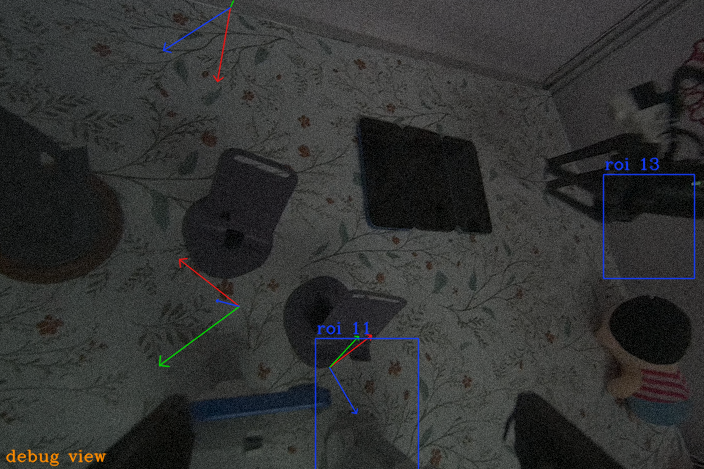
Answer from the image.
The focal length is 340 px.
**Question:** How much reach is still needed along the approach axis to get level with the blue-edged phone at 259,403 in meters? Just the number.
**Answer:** 0.041

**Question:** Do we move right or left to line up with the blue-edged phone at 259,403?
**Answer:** left

